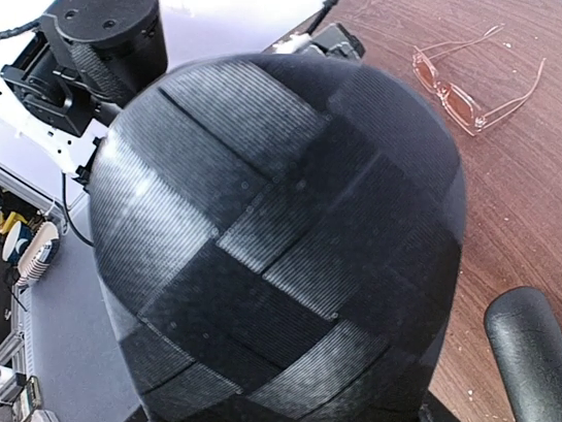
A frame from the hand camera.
| the point at 237,4-the point at 242,118 closer to camera | The point at 242,118. |
| depth reading for the point at 99,104 | 22.4 cm. |
| nearest to cam (the point at 130,63|the point at 357,79) | The point at 357,79. |
| distance the point at 10,234 to the point at 237,4 | 79.2 cm. |
| direct distance the point at 99,104–the point at 357,79 | 23.2 cm. |
| range the point at 242,118 to the point at 22,417 | 79.6 cm. |
| the point at 10,234 z-depth | 73.4 cm. |
| range to the point at 22,417 | 48.2 cm. |
